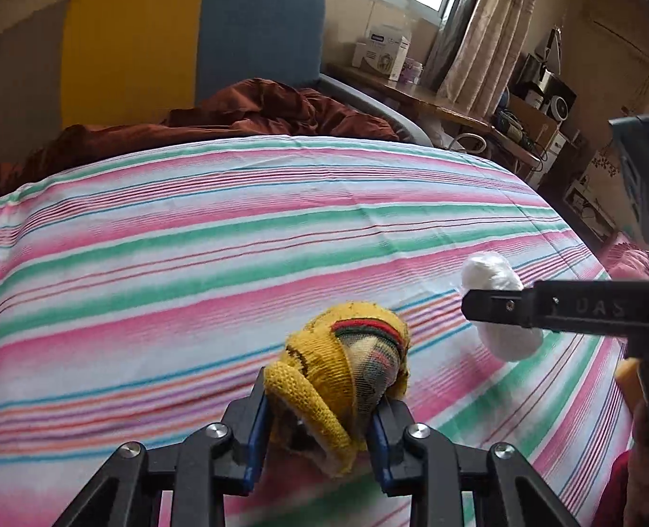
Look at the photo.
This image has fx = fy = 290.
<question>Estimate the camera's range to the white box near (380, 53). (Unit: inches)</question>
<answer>about 36.7 in</answer>
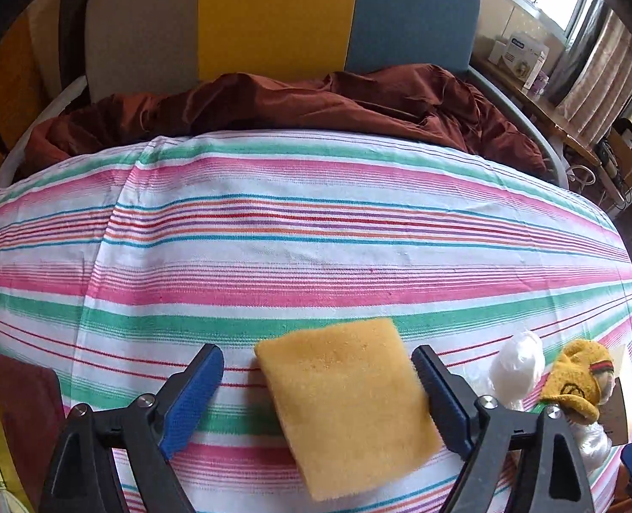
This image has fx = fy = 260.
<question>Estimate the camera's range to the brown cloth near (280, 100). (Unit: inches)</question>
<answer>about 7.8 in</answer>
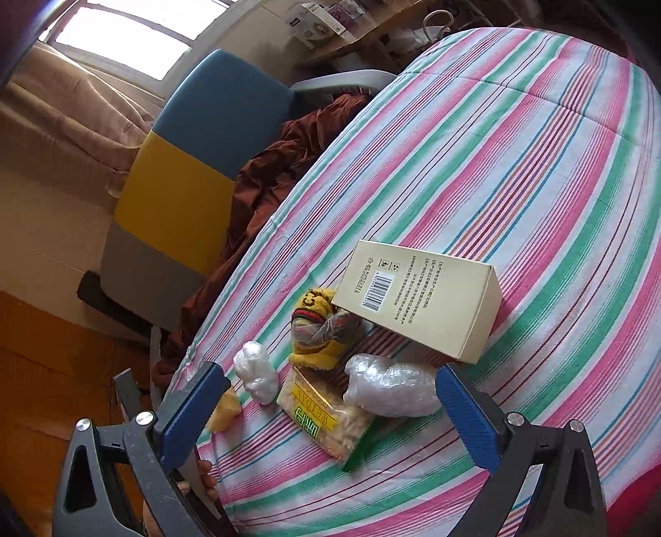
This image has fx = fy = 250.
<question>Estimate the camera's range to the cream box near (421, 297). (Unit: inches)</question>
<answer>about 5.1 in</answer>
